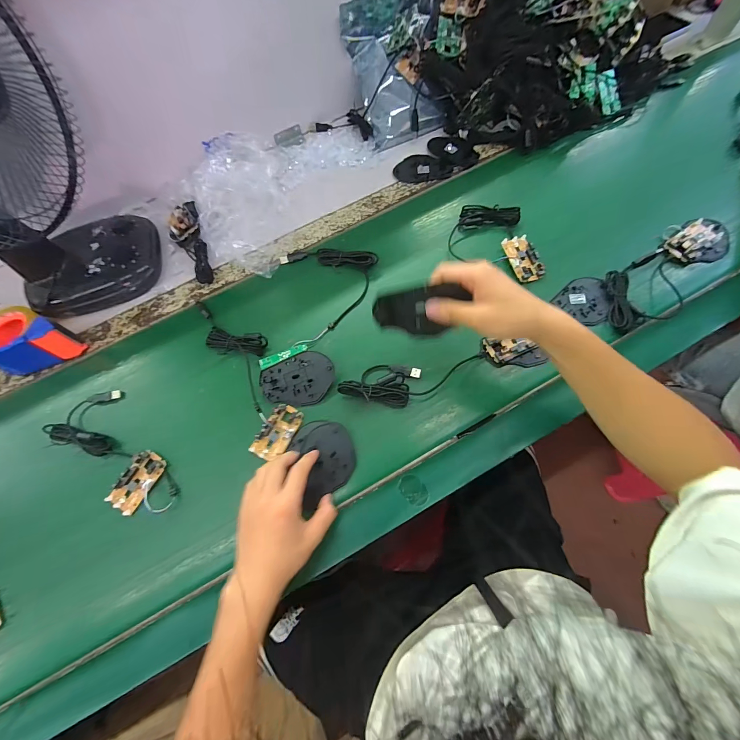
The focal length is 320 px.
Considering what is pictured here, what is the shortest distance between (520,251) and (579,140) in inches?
12.92

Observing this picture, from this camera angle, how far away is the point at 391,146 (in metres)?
0.671

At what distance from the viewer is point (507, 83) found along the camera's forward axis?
24.32 inches

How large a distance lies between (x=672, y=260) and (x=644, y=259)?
55 millimetres

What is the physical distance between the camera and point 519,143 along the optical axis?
0.622 metres

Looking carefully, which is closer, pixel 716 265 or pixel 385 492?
pixel 385 492

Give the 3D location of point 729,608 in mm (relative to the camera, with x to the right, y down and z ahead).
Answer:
(252, 167, 226)

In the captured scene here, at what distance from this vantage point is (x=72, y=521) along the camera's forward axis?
0.472 meters

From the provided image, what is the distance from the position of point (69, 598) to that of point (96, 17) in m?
0.872

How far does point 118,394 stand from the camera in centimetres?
50.6

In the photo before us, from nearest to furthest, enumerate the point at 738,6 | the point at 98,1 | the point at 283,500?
the point at 283,500 → the point at 98,1 → the point at 738,6

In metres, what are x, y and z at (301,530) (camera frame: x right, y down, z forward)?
(-0.077, 0.183, 0.367)

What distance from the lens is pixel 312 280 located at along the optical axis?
1.824 ft

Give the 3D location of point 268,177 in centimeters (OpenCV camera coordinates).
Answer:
(-19.7, -37.3, 62.6)

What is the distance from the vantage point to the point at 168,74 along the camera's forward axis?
2.093ft

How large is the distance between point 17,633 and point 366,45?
3.613ft

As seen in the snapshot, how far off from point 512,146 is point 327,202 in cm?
37.5

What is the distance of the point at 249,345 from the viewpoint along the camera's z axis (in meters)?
0.494

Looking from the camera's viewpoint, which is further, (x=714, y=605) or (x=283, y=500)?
(x=283, y=500)

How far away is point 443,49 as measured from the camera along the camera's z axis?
0.604 metres

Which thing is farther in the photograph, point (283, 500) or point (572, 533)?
point (572, 533)

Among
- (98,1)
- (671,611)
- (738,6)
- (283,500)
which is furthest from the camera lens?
(738,6)

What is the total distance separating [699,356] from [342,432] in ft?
2.303
